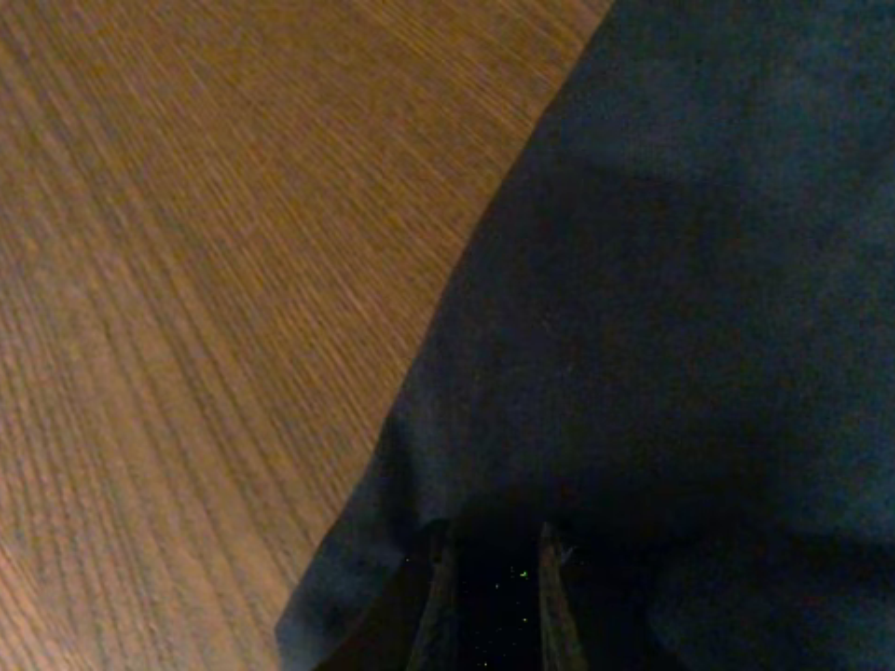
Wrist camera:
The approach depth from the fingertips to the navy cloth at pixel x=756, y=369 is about 3.5 centimetres.
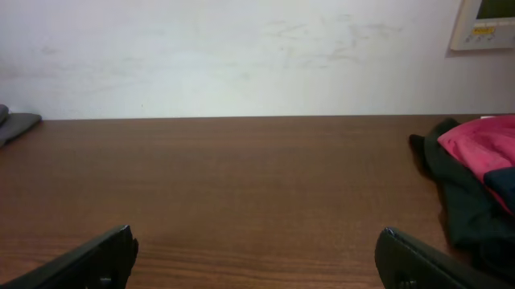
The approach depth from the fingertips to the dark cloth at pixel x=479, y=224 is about 15.9 centimetres.
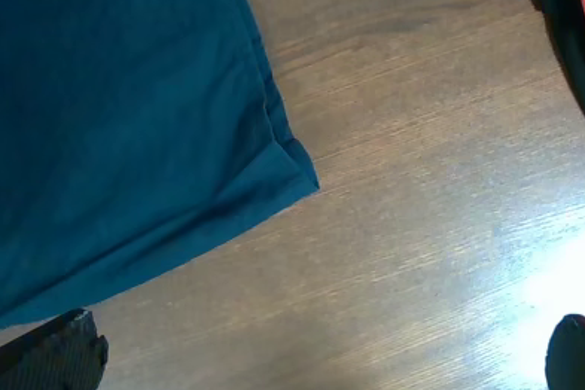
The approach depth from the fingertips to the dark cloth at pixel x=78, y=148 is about 28.5 centimetres.
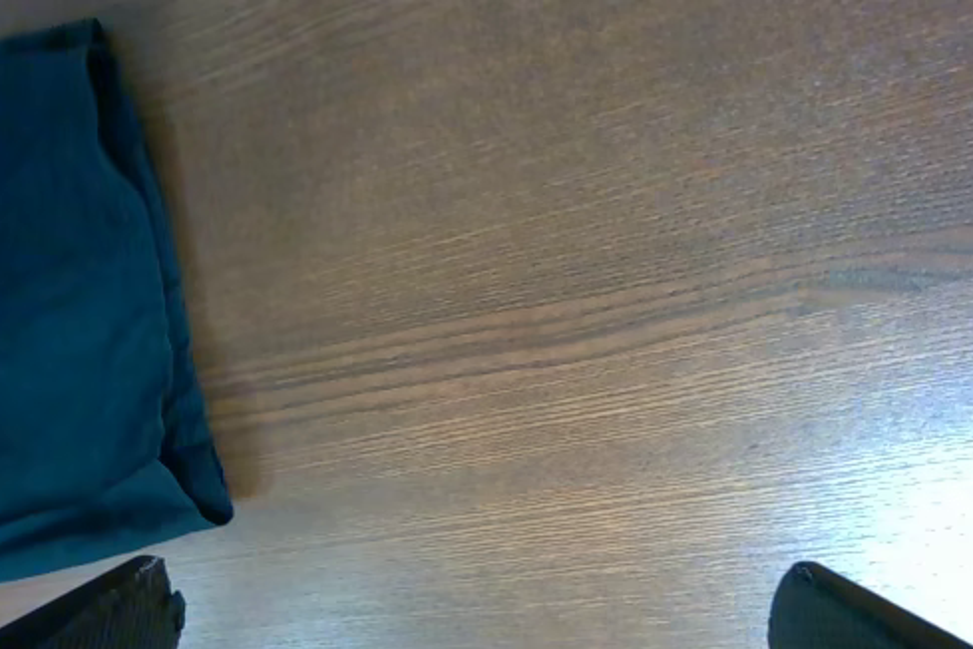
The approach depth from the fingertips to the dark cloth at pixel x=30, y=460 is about 23.6 centimetres.
